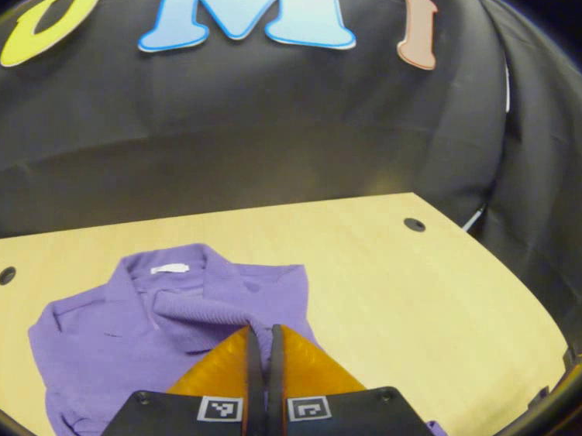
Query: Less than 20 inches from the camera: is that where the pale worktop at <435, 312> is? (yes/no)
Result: yes
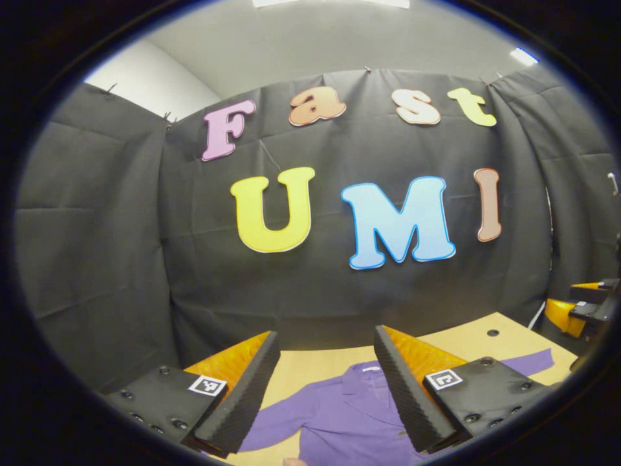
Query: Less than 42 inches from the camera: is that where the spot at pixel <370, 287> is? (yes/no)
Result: yes
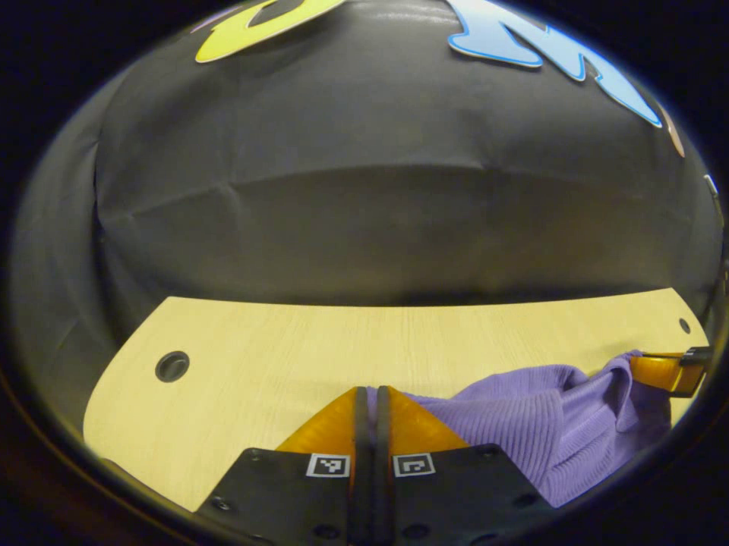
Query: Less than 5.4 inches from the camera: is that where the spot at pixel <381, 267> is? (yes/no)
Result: no
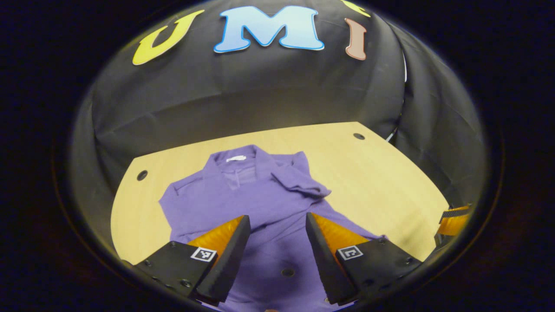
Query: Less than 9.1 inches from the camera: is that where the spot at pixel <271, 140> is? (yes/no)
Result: no
